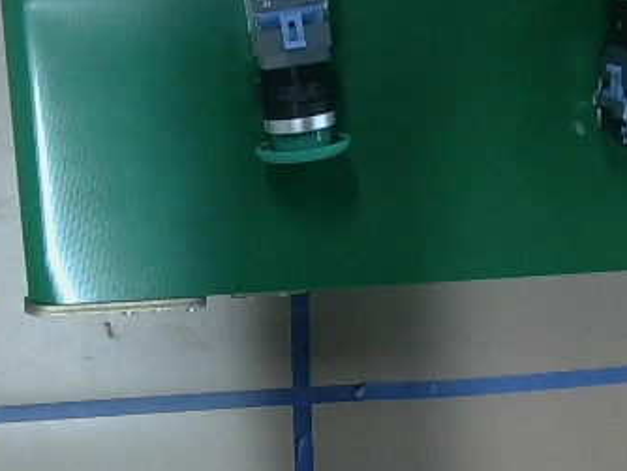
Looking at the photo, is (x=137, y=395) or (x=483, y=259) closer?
(x=483, y=259)

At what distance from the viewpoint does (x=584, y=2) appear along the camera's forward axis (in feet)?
1.242

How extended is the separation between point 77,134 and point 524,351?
272 mm

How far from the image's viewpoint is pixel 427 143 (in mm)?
383

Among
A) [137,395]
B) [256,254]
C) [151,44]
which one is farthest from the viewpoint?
[137,395]

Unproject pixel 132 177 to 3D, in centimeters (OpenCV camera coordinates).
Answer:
(-7.8, -2.5, 36.7)

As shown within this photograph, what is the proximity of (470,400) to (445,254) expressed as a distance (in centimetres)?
13.2

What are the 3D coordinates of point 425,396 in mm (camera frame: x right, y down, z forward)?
(60, 88, 489)

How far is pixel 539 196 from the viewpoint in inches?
15.53

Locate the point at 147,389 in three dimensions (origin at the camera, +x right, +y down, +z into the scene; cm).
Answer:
(-9.0, 8.3, 46.6)

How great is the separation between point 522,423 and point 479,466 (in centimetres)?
3.4

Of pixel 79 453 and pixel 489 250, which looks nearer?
pixel 489 250

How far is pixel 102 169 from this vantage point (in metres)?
0.365

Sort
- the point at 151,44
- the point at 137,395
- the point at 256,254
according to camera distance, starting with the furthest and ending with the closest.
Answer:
1. the point at 137,395
2. the point at 256,254
3. the point at 151,44

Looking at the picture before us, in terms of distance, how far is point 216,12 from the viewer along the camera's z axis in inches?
14.07

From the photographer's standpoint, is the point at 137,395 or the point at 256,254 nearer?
the point at 256,254

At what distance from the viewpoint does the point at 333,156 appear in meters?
0.378

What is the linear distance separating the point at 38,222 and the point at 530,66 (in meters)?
0.221

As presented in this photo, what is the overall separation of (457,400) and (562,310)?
75mm

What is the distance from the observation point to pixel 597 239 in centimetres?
40.2

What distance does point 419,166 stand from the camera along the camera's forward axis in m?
0.384

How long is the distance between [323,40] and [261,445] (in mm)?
236

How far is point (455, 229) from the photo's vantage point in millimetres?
392
